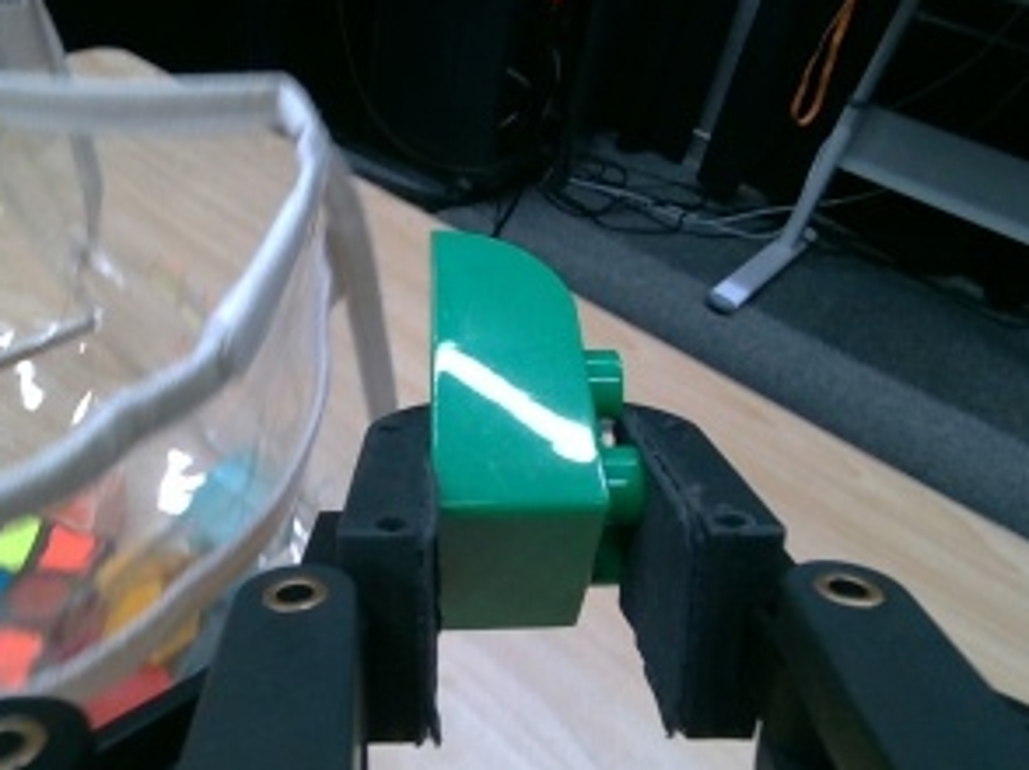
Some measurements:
Question: Judging by the image, how wide do you think the green brick at (509,449) is?
A) 3 cm
B) 2 cm
Answer: B

Question: Could you estimate how far the green brick at (509,449) is from the camera?
A) 2 cm
B) 9 cm
C) 3 cm
D) 5 cm
Answer: B

